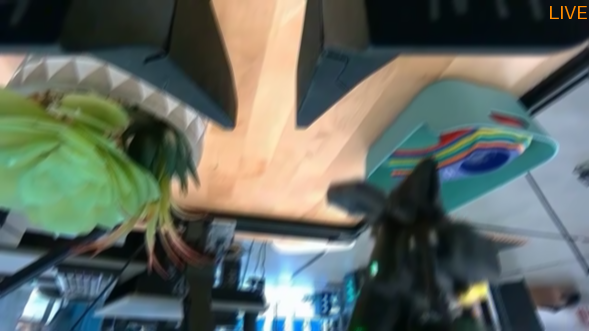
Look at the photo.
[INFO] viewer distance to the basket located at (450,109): 28.7 centimeters
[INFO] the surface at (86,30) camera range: 3.9 centimeters
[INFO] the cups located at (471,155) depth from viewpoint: 31.4 centimeters
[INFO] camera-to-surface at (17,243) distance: 70.3 centimeters
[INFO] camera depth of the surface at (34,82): 16.4 centimeters
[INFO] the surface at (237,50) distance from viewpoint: 29.2 centimeters
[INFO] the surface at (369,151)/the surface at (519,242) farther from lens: the surface at (519,242)
